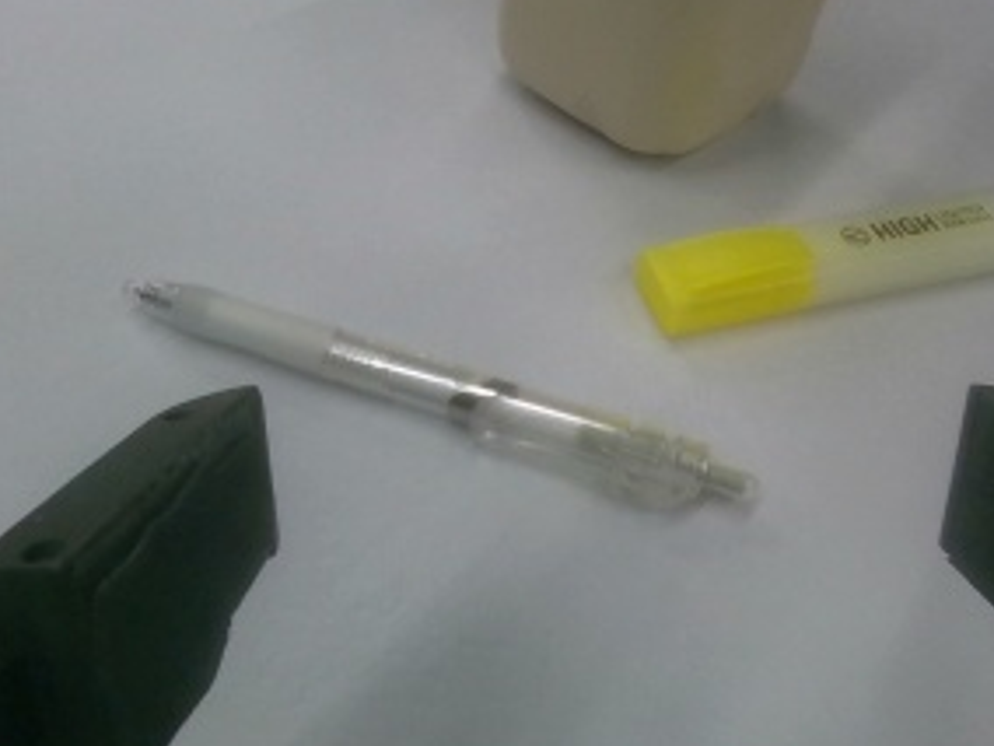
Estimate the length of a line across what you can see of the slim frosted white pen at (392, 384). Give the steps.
True span ~ 14.7 cm
Opposite edges: (136, 302), (750, 499)
Span in pixels = sqrt((750 - 136)**2 + (499 - 302)**2) = 645 px
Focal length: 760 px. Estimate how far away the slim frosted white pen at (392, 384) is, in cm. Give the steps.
Depth = focal length * true span / span in pixels = 760 * 14.7 / 645 = 17.3 cm
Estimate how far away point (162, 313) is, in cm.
17.6
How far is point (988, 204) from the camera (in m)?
0.21
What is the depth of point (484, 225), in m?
0.21
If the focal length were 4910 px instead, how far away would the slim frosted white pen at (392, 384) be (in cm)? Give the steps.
Depth = focal length * true span / span in pixels = 4910 * 14.7 / 645 = 111.9 cm
